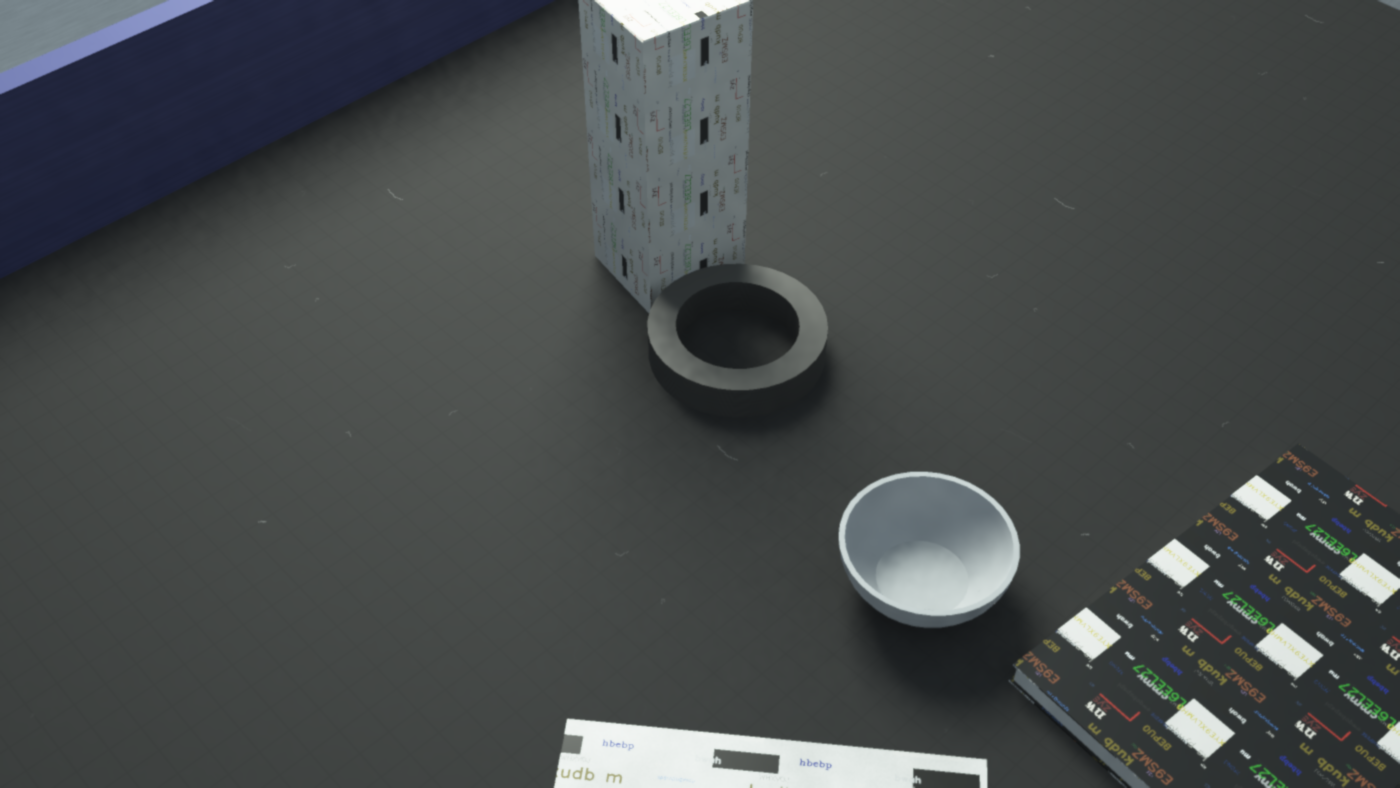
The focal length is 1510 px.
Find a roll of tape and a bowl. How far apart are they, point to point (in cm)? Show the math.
Roll of tape: pixel (728, 383), depth ≈ 88.9 cm
Bowl: pixel (928, 548), depth ≈ 83.2 cm
Offset across the image ≈ 14.2 cm
Depth offset = 88.9 - 83.2 = 5.7 cm
Straight-line distance = √(offset across the image² + depth offset²) = √(14.2² + 5.7²) = 15.3 cm
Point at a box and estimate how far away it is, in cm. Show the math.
Position in the image: (667, 135)
Edge pixels: (589, 156), (747, 156)
Size in the image = 747 - 589 = 158 px
Physical size ≈ 9.7 cm
Distance = focal length × physical size / size in the image = 1510 × 9.7 / 158 = 92.7 cm
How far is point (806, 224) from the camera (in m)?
1.023
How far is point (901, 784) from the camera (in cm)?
73.8
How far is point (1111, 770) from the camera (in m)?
0.743
